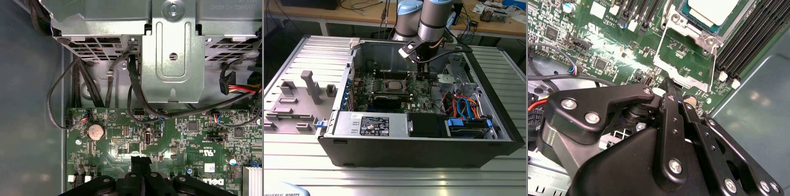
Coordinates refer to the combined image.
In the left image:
[request] Depth estimate for the metal drive cage at (171, 53), please. A rough figure will do. Don't use digits.
[reply] One hundred twenty-five millimetres.
[request] Say the depth of the spot at pixel (119, 146). A rough figure will do. Don't use digits.
[reply] Two hundred eight millimetres.
[request] I'm trying to tell which is farther from the camera, the spot at pixel (7, 89) or the spot at pixel (91, 93).
[reply] The spot at pixel (91, 93).
[request] Could you figure out which of the spot at pixel (143, 36) and the spot at pixel (253, 134) is farther away?
[reply] The spot at pixel (253, 134).
